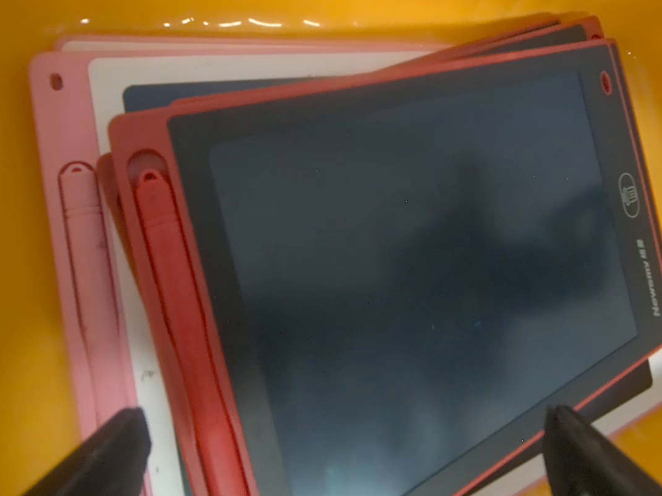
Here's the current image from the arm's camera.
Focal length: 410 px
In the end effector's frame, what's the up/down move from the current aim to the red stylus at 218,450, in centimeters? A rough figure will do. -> down: 3
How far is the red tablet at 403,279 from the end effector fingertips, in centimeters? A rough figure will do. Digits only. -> 6
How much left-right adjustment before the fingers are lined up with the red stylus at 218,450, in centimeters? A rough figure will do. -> left: 4
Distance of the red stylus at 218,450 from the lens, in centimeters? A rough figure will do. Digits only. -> 12
